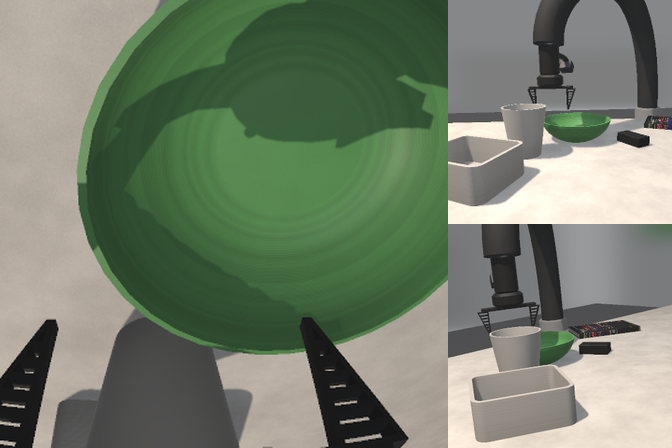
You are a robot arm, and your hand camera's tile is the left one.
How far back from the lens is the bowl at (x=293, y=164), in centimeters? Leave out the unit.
17.9
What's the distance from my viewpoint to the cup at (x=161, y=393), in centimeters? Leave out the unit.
18.0
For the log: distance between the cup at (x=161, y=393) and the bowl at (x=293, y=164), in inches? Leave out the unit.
4.8
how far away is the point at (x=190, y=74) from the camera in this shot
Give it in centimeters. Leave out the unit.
14.3
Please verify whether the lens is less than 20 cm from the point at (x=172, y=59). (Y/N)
Y
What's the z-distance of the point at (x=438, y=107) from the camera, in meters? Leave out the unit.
0.152
